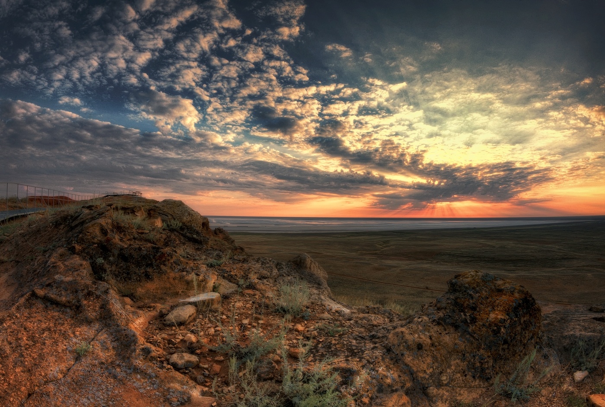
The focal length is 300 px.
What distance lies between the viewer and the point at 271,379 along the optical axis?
3.22 metres

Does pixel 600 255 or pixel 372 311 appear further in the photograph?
pixel 600 255

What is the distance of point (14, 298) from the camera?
4102mm

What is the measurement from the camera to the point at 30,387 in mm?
2807

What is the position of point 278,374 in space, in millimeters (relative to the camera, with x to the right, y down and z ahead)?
(-263, 1844, 3266)

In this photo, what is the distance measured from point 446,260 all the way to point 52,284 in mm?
25208

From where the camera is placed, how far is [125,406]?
2.76 metres

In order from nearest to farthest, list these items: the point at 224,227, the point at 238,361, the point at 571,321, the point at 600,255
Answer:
the point at 238,361
the point at 571,321
the point at 600,255
the point at 224,227

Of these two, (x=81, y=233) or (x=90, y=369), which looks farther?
(x=81, y=233)

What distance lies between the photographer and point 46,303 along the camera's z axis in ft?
12.5

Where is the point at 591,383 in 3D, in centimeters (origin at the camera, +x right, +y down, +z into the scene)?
(331, 207, 347)

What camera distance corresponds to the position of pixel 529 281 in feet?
52.4

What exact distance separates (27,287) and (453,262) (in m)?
24.7

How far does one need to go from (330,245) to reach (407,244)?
9062 millimetres

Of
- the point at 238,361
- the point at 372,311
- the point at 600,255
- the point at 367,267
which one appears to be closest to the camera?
the point at 238,361

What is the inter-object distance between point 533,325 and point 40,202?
96.9 ft

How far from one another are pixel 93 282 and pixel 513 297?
5.62m

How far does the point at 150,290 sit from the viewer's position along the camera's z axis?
509cm

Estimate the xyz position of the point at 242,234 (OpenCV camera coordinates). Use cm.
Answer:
(-962, 500, 4841)

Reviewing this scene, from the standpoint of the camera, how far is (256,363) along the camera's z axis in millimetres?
3379

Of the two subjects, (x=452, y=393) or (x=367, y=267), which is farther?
(x=367, y=267)

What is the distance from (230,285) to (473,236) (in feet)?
157

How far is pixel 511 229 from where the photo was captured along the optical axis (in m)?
59.7
